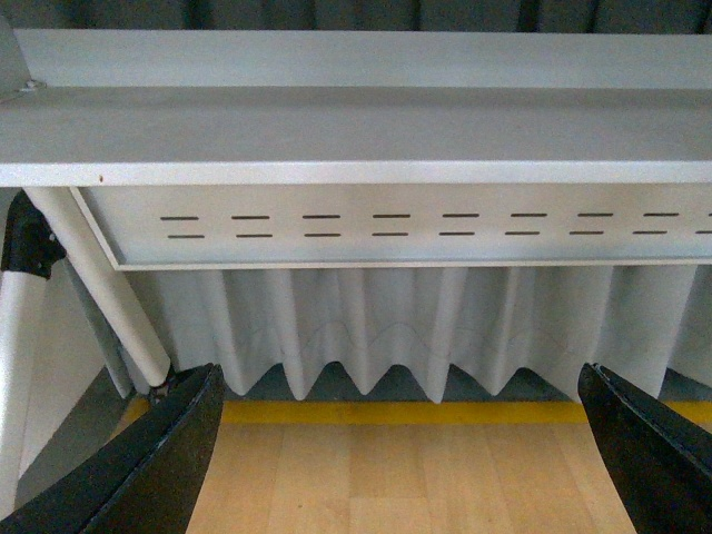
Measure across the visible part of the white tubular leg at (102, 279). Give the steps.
Physical size ≈ 4.1 cm
Opposite edges: (88, 289), (116, 271)
Size in pixels = √((116 - 88)² + (289 - 271)²) = 33 px
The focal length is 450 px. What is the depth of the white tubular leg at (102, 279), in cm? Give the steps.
Distance from the camera = focal length × physical size / size in pixels = 450 × 4.1 / 33 = 55.9 cm
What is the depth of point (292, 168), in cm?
37.3
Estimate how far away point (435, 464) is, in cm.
72.1
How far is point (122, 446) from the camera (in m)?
0.07
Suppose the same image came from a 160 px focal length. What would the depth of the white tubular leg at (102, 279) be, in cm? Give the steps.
Distance from the camera = focal length × physical size / size in pixels = 160 × 4.1 / 33 = 19.9 cm
